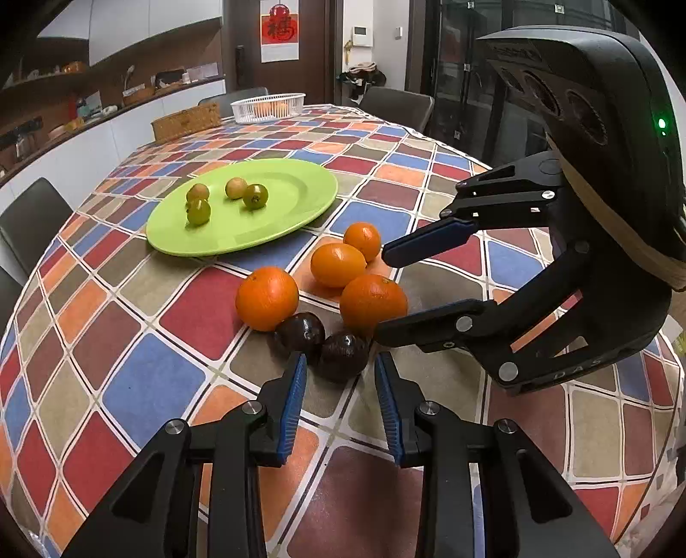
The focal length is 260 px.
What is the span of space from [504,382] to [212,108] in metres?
1.023

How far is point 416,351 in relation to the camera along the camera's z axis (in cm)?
15.4

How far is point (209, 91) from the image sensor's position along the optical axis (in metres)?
1.265

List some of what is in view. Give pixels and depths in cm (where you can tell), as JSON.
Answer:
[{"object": "woven box", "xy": [186, 122], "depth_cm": 65.5}, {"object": "door", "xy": [314, 53]}, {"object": "table", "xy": [128, 351], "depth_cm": 14.4}, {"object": "lime-green plate", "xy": [299, 206], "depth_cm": 25.3}, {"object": "white slotted basket", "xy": [268, 105], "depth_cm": 63.0}]

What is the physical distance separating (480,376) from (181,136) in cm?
102.6

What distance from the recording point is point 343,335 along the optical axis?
138 mm

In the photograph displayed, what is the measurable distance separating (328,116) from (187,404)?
2.792ft

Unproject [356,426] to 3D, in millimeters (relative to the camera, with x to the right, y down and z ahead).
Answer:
(8, 69, 124)

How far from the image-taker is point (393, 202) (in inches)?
11.24

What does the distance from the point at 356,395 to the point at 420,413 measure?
6.5cm

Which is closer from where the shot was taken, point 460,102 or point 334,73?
point 460,102

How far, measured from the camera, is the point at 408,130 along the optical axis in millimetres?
576

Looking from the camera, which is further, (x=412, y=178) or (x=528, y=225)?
(x=412, y=178)

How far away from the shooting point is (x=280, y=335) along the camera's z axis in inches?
5.63

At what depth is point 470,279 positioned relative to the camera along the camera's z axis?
20.1cm

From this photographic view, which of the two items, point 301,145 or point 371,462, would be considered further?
point 301,145

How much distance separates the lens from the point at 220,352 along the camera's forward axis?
0.496 feet

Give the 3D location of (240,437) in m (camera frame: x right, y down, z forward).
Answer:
(-0.029, 0.042, 0.064)
